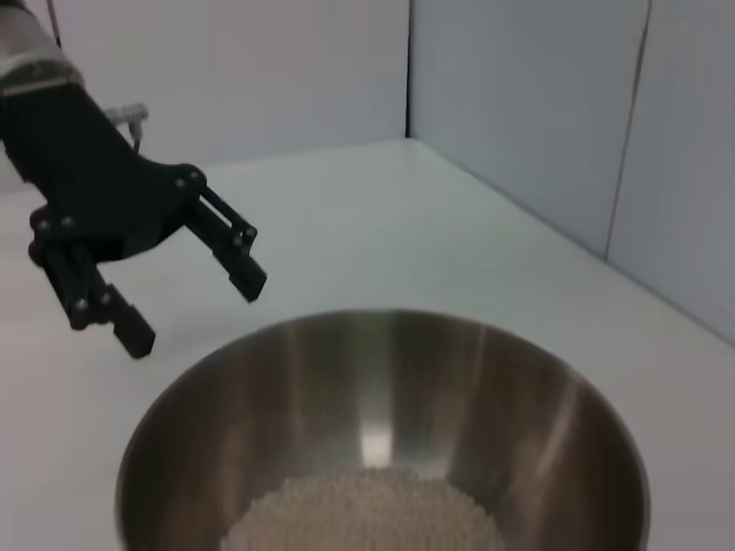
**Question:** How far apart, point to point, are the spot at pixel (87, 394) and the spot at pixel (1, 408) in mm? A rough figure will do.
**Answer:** 52

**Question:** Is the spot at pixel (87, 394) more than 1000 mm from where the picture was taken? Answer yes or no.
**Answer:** no

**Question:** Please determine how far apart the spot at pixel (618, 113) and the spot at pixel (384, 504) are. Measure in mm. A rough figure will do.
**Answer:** 378

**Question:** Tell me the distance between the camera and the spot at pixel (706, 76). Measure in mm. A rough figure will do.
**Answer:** 485

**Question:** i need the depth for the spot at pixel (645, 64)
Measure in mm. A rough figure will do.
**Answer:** 533

